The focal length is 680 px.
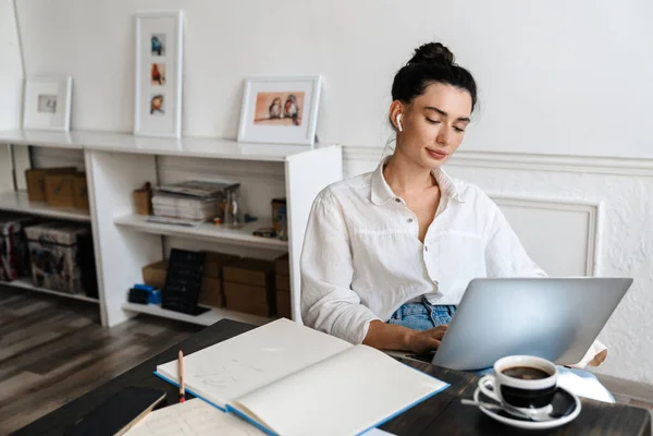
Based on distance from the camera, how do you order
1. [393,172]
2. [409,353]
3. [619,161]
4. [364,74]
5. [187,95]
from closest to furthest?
[409,353], [393,172], [619,161], [364,74], [187,95]

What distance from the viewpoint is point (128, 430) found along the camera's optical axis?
110 cm

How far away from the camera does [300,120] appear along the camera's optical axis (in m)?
3.19

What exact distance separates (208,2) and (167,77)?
18.1 inches

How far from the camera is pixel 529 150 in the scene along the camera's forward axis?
8.89 ft

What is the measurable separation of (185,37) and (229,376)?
8.66ft

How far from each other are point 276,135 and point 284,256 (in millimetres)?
585

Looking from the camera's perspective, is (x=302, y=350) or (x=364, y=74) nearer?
(x=302, y=350)

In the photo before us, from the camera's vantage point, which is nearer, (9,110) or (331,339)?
(331,339)

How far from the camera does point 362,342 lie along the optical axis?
165cm

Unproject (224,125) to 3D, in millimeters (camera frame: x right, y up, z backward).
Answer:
(-524, 473, -3488)

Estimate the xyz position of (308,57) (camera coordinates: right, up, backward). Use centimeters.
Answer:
(-8, 75, -316)

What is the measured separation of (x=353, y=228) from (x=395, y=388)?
696mm

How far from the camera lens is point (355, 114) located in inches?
121

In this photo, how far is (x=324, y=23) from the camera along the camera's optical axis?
3.08m

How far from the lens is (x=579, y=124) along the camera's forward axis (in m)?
2.60

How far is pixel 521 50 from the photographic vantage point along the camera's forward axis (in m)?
2.64

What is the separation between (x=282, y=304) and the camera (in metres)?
3.28

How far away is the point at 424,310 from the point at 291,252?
120 cm

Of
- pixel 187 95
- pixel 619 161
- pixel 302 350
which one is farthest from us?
pixel 187 95

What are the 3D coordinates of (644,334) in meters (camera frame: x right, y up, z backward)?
(1.25, -0.45, -2.66)

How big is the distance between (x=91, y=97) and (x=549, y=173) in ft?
8.65

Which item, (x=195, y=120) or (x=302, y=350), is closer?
(x=302, y=350)
